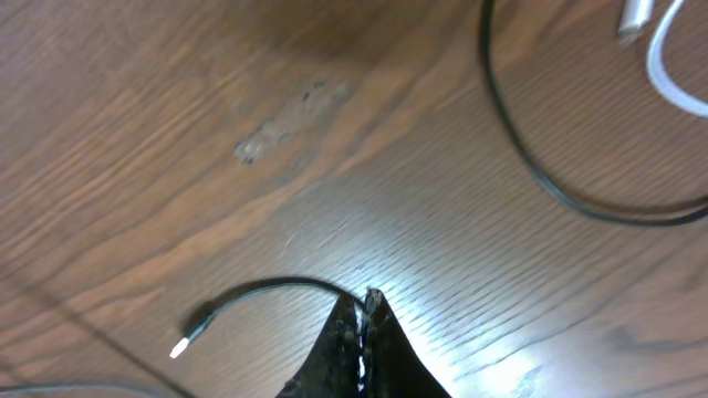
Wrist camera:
Tell me the distance from the viewpoint to the spot at (x=99, y=118).
About 0.233 meters

From this vantage point, how far off is the spot at (x=686, y=219)?
About 0.216 meters

how much farther is the spot at (x=86, y=354) compared to the spot at (x=634, y=55)
About 0.060 meters

The spot at (x=686, y=219) to the spot at (x=634, y=55), how far?
About 0.104 meters

Estimate depth: the spot at (x=131, y=342).
About 0.258 meters

Estimate the camera's range to the spot at (x=635, y=291).
About 0.225 meters

Estimate, in the real 3D scene, the distance from the spot at (x=196, y=163) to the spot at (x=635, y=291).
About 0.293 meters

